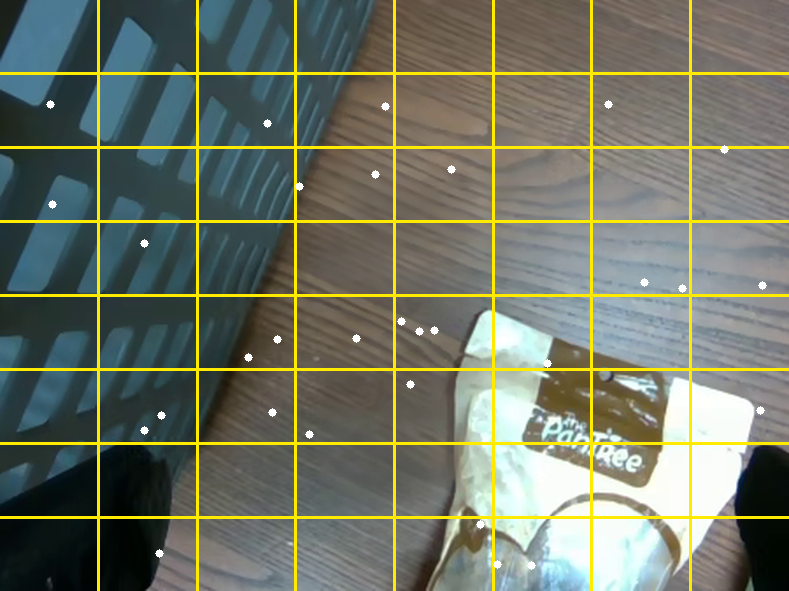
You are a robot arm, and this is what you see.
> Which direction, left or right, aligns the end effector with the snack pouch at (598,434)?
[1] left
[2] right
2
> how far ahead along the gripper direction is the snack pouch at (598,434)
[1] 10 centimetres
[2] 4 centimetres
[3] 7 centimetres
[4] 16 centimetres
4
